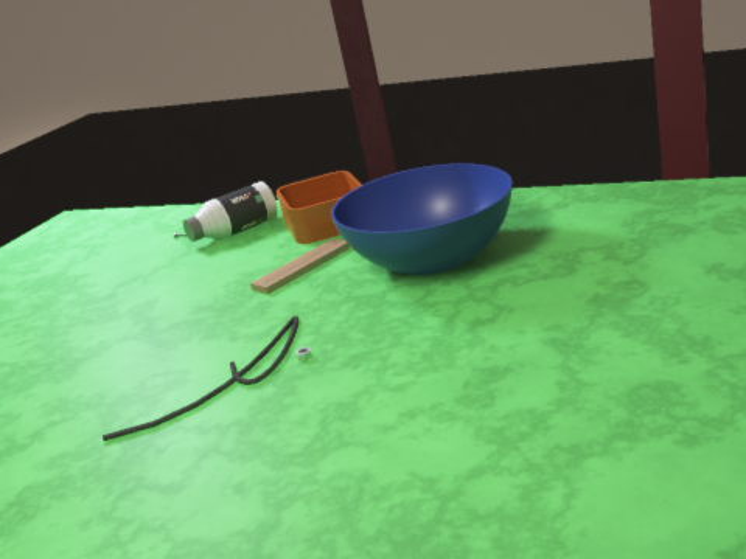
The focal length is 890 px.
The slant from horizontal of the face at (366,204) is 70 deg.
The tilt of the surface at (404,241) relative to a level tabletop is 75 deg.
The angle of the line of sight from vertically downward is 66 deg.
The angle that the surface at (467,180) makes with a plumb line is 19 deg.
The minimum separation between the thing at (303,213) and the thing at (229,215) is 0.8 centimeters.
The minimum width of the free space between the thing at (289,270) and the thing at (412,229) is 4.3 centimeters.
